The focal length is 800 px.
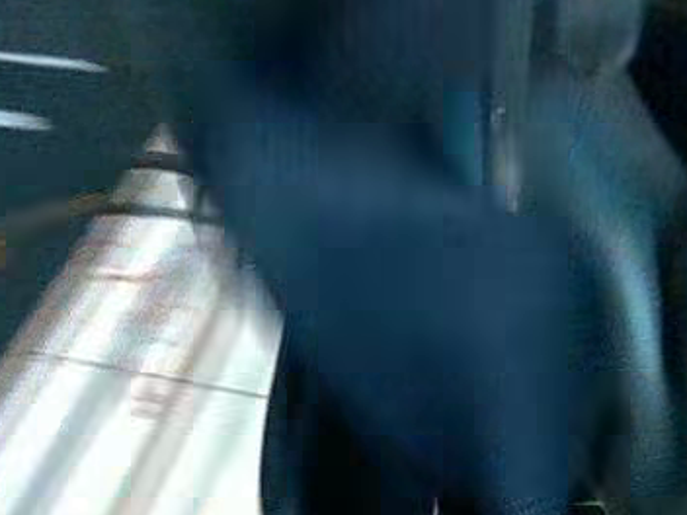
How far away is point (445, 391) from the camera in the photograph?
9.2 centimetres

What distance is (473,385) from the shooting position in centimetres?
8.9

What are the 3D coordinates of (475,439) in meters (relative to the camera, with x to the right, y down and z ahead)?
(0.015, 0.020, 0.086)

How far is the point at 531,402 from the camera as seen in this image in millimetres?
85

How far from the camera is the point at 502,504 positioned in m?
0.079

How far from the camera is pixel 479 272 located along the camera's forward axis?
0.097 m

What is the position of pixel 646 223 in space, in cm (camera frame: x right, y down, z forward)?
(5.0, -0.6, 12.5)

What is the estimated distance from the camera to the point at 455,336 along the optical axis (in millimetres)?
94

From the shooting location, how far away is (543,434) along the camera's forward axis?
0.083 meters

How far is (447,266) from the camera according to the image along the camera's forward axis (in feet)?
0.328

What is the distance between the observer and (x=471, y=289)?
0.316ft

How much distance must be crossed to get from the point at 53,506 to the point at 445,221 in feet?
3.434

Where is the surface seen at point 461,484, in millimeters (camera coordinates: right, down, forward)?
(13, 25, 85)
